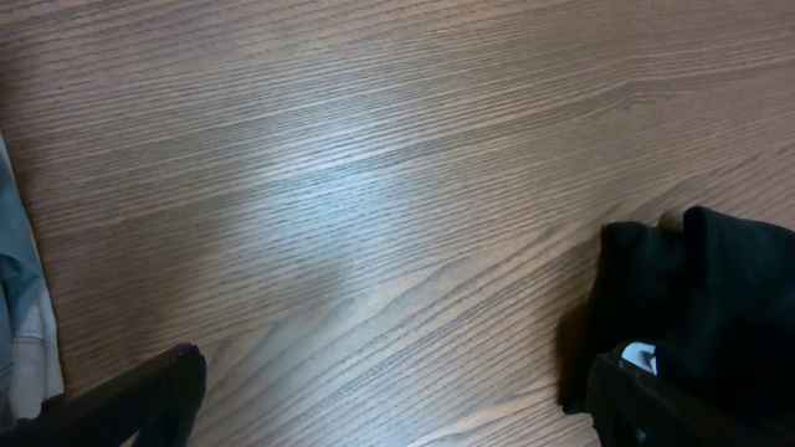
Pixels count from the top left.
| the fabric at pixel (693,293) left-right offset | 24.2 centimeters right |
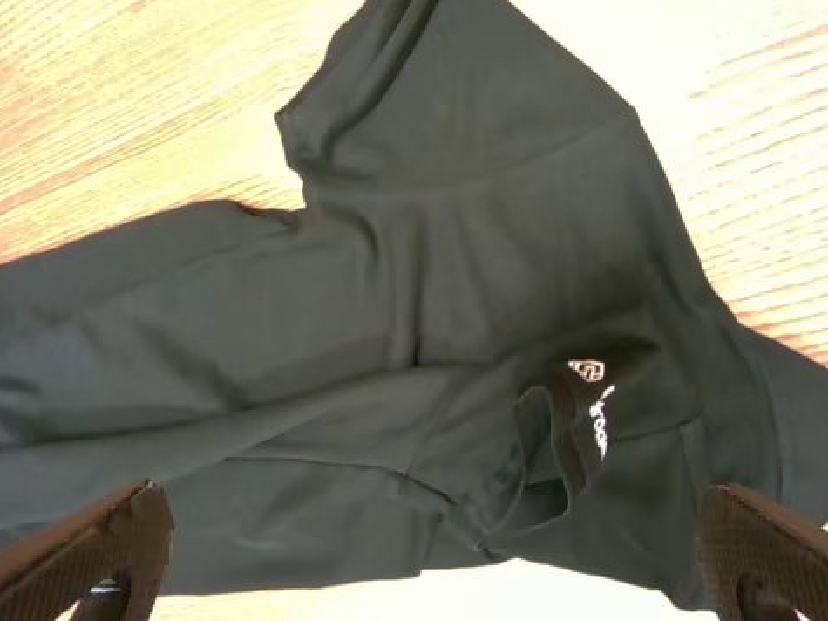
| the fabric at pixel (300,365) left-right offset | 8.9 centimeters left |
